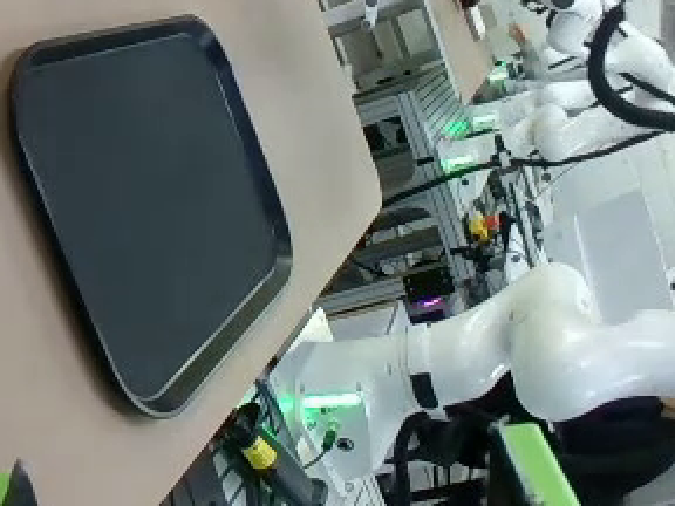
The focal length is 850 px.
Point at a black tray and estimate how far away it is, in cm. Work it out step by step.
Position in the image: (132, 134)
Opposite edges: (94, 35), (217, 364)
Apparent size = sqrt((217 - 94)**2 + (364 - 35)**2) = 351 px
Real size ~ 26.4 cm
Depth = focal length * real size / apparent size = 850 * 26.4 / 351 = 63.9 cm
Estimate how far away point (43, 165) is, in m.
0.522
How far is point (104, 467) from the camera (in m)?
0.485
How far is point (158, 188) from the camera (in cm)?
64.3
